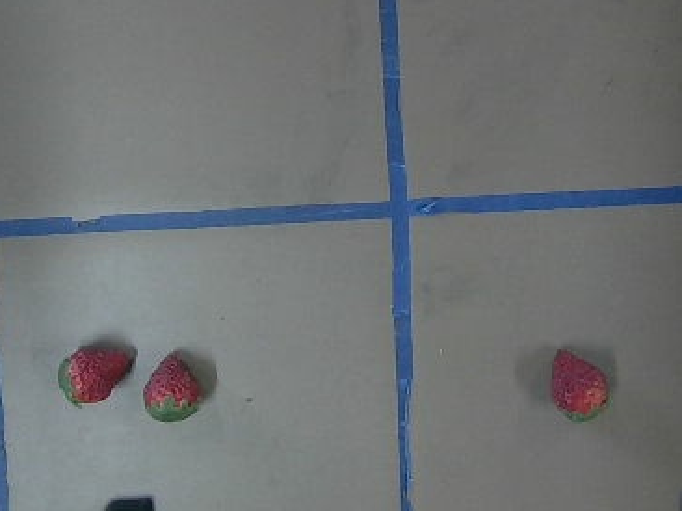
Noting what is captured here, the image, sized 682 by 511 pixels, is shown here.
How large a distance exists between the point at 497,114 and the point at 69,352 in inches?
11.28

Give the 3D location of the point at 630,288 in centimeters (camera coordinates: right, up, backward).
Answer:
(17.0, -1.9, -50.6)

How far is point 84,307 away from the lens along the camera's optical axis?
511mm

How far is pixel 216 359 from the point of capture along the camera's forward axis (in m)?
0.515

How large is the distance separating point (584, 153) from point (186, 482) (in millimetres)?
305

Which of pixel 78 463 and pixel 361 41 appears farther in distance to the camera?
pixel 78 463

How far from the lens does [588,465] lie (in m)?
0.521

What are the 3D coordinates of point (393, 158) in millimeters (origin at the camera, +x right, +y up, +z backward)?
(30, 56, -497)

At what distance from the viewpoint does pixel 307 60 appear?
0.489m

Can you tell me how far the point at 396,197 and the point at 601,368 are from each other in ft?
0.517

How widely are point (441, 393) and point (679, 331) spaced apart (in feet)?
0.473

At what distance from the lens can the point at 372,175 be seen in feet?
1.634

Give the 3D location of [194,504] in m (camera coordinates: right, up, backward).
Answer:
(-0.088, -0.149, -0.527)

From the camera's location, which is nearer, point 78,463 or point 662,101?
point 662,101

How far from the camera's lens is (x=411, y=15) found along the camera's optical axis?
1.590 feet

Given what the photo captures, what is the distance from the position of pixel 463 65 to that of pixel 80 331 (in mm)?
272

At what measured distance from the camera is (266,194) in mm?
500

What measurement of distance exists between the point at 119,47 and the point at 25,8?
2.29 inches

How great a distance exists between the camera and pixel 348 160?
19.57 inches

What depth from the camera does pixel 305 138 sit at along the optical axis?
1.626 feet
